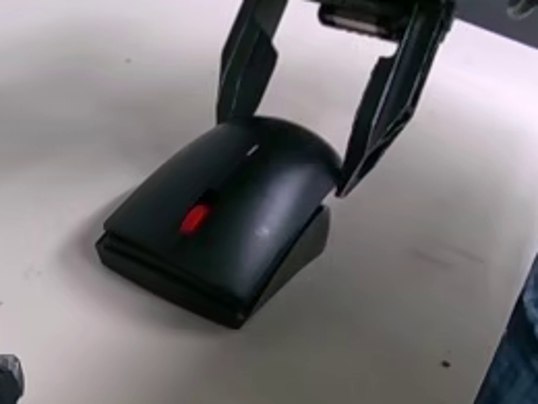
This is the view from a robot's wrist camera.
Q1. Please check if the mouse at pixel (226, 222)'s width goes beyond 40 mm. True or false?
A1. true

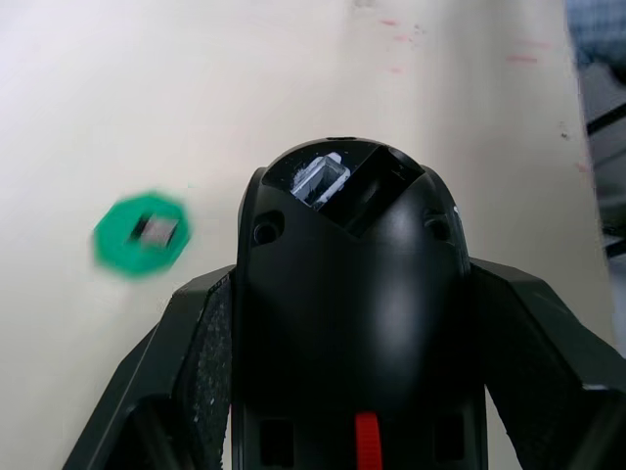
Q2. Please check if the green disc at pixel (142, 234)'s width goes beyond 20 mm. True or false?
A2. true

